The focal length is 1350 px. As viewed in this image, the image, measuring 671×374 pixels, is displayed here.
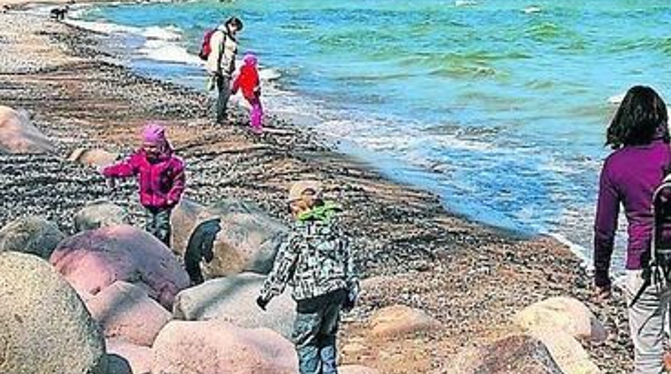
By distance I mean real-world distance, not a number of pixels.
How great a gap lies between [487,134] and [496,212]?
288 inches

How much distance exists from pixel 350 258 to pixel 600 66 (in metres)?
30.1

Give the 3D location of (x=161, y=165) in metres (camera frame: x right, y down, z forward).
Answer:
(-1.22, -0.15, 9.65)

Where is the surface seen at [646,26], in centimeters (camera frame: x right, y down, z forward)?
(1407, -727, 6041)

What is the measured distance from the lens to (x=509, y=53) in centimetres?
3982

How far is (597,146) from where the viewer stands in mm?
19455

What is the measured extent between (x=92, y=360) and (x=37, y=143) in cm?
886

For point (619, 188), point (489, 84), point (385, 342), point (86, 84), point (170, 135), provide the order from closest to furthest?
point (619, 188)
point (385, 342)
point (170, 135)
point (86, 84)
point (489, 84)

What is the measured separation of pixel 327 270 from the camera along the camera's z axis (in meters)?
6.78

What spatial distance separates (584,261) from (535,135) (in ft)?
31.5

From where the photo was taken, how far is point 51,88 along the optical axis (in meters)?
23.7

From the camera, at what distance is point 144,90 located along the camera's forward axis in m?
24.2

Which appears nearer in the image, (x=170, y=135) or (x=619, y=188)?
(x=619, y=188)

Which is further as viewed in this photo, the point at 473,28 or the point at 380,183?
the point at 473,28

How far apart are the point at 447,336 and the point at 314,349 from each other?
1943 millimetres

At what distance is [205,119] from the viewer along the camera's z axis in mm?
19922

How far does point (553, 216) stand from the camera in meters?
13.7

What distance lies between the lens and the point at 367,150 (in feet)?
59.8

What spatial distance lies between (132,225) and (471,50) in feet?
109

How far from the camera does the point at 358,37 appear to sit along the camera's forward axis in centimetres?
4897

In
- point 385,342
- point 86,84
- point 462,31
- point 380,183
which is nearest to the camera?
point 385,342

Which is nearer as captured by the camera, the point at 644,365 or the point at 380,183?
the point at 644,365

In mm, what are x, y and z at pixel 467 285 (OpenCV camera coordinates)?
(990, 738, 10102)
